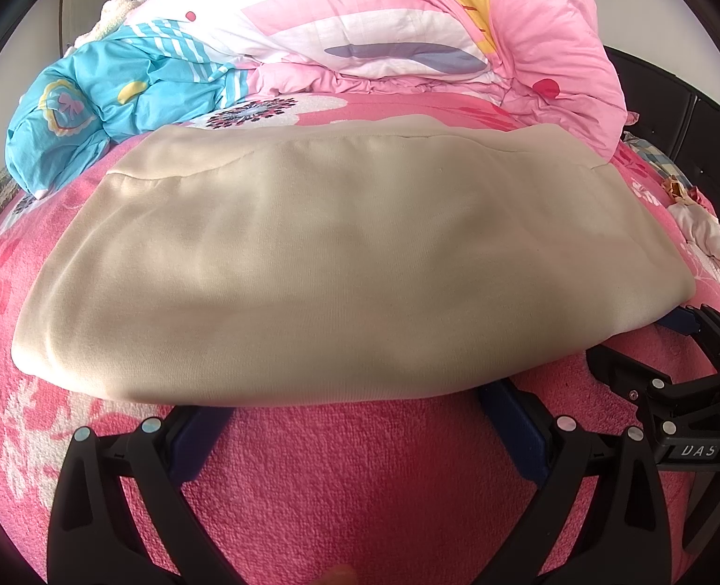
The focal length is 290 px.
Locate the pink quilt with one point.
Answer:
[522, 58]

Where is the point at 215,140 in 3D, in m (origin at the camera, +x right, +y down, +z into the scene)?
(-0.109, -0.113, 0.175)

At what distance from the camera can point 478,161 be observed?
0.136 m

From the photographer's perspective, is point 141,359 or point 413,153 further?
point 413,153

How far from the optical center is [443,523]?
70 mm

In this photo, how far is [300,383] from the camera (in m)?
0.079

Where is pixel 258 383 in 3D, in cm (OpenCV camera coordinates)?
(-2.9, 2.6, 7.7)

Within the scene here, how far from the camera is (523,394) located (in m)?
0.082

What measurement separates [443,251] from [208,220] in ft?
0.350

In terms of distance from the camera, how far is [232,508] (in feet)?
0.229

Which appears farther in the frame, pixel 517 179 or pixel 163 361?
pixel 517 179

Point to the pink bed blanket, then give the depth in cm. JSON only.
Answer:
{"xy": [358, 479], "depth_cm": 8.1}

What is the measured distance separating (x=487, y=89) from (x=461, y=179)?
47.9 cm

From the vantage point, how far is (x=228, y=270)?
10.8cm

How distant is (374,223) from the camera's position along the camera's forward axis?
11.6 centimetres

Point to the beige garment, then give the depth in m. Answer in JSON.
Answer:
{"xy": [348, 269], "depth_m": 0.105}

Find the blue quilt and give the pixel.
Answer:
(114, 95)

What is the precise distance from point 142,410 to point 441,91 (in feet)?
1.949

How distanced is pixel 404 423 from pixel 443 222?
0.259 feet

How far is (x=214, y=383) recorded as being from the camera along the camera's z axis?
0.249 feet

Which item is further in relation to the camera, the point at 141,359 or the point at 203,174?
the point at 203,174
